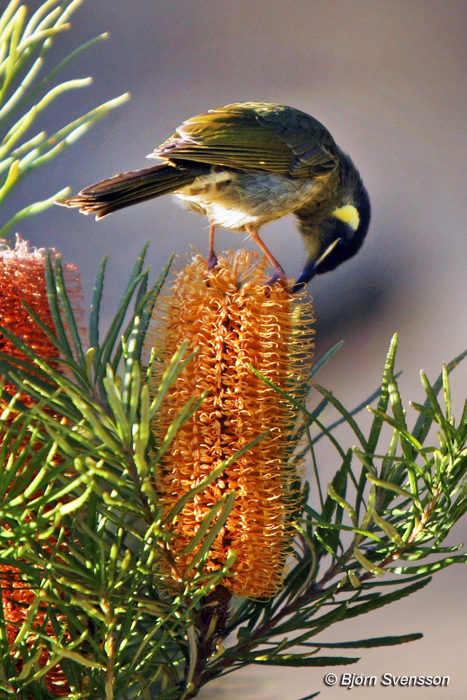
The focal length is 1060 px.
How far back from the lens is the rust-colored flower spike seen at <232, 413>? Answer in cm.
Answer: 45.8 centimeters
Report the depth value at the surface at <255, 361>. Answer in cm.
Answer: 46.4 centimeters
Estimate depth: the surface at <240, 535>. Answer in cm.
Answer: 45.9 centimeters
Looking at this photo, what's the depth of the surface at <247, 417>? Answer in cm.
Answer: 46.0 centimeters
Compute the depth of the surface at <282, 450> in camera coordinates. Answer in cm.
Answer: 46.9 centimeters
